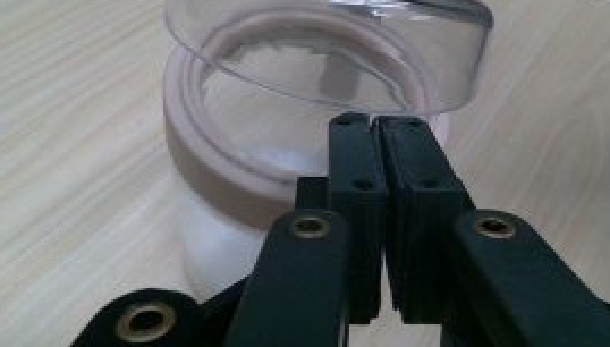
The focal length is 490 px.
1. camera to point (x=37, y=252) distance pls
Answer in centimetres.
19.5
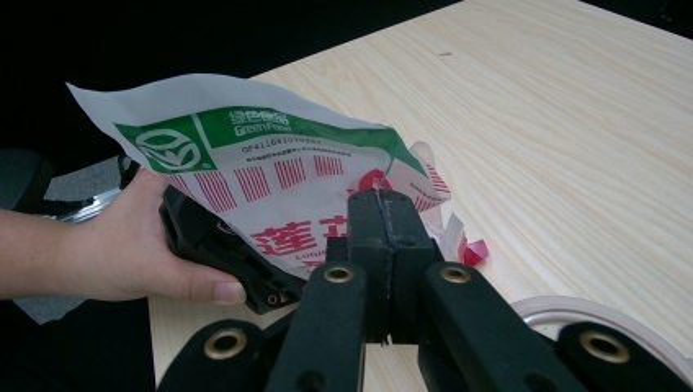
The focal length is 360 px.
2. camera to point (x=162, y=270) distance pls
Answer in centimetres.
19.0
